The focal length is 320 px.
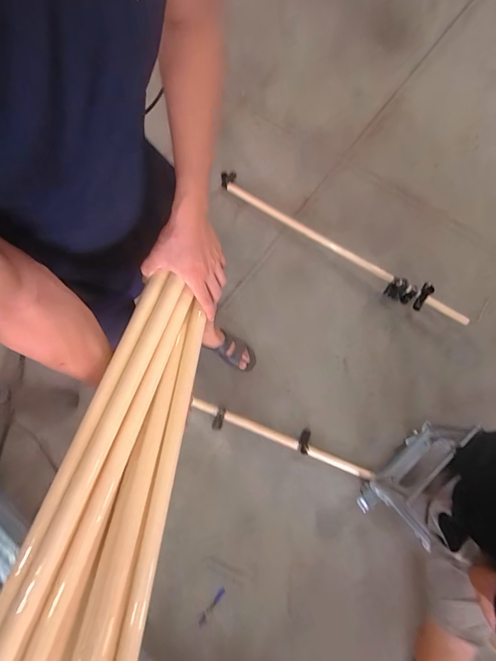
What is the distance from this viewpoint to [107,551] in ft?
1.463

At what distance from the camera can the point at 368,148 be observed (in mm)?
1744

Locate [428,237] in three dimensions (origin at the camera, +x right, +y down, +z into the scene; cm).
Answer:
(84.5, -43.5, 152.3)

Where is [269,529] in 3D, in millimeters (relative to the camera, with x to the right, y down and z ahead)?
(78, 721, 1177)

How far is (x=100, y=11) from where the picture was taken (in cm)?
21.6

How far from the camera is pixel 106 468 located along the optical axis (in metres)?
0.449

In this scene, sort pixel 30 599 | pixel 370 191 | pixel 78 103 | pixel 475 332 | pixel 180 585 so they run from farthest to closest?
1. pixel 370 191
2. pixel 475 332
3. pixel 180 585
4. pixel 30 599
5. pixel 78 103

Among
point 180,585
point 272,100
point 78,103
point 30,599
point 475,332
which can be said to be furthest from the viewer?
point 272,100

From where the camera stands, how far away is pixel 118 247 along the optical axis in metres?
0.568

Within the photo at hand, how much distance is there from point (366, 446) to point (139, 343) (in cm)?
103.0

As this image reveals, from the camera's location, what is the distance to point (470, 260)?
143.9 centimetres

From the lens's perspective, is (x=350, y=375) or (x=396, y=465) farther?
(x=350, y=375)

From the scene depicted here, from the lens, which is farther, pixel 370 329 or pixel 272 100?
pixel 272 100

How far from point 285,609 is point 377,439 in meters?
0.672

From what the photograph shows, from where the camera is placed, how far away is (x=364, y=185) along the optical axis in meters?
1.659

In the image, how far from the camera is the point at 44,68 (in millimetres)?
213

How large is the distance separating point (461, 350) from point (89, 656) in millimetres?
1483

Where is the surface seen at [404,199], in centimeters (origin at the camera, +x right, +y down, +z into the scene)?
(77.6, -64.9, 161.4)

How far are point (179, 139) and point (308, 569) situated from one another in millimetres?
1354

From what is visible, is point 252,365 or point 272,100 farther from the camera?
point 272,100

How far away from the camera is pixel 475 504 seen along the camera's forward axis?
0.803 meters

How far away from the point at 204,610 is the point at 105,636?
91.0 centimetres

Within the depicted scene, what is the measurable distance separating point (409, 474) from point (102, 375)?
104.0 centimetres
